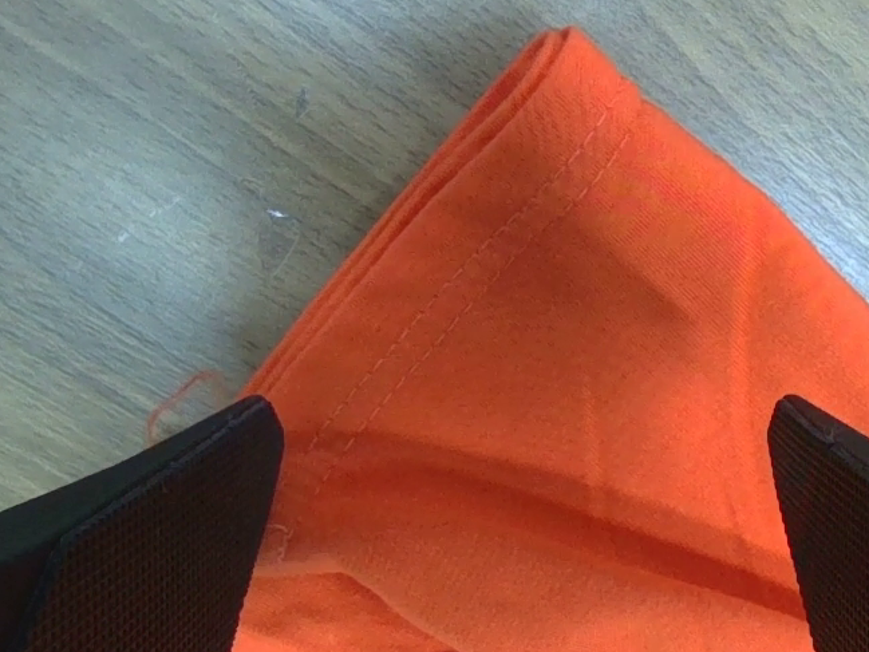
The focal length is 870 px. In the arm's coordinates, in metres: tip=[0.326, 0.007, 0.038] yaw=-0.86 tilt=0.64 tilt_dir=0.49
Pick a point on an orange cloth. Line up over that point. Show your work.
Orange cloth: pixel (525, 609)
Spot straight below the gripper: (510, 381)
Offset right in the picture: about 0.002 m
Offset up in the picture: about -0.049 m
Picture right, in the arm's axes = (cos(yaw), sin(yaw)) = (cos(-0.86), sin(-0.86)) = (0.652, -0.758)
Picture up, in the arm's axes = (-sin(yaw), cos(yaw)) = (0.758, 0.652)
Move = offset right * picture right + offset up * picture up = 0.002 * (0.652, -0.758) + (-0.049) * (0.758, 0.652) = (-0.036, -0.033) m
Target = tip + move = (0.326, 0.007) + (-0.036, -0.033) = (0.290, -0.026) m
Length of the move = sqrt((-0.036)^2 + (-0.033)^2) = 0.049 m
Lined up to begin with (within 0.02 m)? 0.049 >= 0.02, so no
